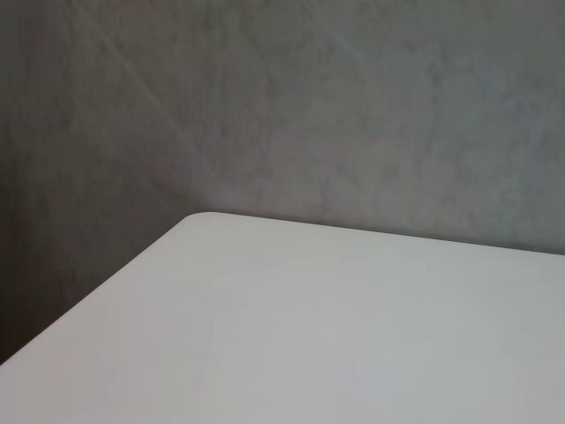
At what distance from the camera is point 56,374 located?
0.294 metres

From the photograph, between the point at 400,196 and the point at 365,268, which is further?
the point at 400,196

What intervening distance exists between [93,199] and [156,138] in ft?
0.383

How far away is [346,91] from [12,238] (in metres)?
0.453

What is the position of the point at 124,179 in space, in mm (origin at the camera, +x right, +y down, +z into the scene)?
(-163, -37, 579)

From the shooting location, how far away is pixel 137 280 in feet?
1.315

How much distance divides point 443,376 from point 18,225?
1.772 ft

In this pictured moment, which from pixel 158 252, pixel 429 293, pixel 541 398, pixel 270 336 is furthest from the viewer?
pixel 158 252

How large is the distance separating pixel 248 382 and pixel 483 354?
144mm

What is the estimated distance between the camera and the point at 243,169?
1.738 ft

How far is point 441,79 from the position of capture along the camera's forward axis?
1.445 ft

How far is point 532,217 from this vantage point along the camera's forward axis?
1.510 ft

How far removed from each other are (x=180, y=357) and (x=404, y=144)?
27.2cm

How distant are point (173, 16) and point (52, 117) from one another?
18.5cm

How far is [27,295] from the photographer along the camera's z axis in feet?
2.284

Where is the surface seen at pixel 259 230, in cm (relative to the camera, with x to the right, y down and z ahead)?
(-1.6, 1.5, 50.6)

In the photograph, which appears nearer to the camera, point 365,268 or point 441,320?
point 441,320

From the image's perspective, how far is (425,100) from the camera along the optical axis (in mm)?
451

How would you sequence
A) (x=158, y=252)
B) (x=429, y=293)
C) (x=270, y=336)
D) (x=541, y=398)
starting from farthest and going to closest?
1. (x=158, y=252)
2. (x=429, y=293)
3. (x=270, y=336)
4. (x=541, y=398)

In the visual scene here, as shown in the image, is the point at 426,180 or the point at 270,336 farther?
the point at 426,180

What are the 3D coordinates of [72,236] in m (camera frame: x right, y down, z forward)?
(-0.238, 0.026, 0.633)

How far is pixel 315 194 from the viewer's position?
20.33 inches

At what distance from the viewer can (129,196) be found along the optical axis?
1.921 feet
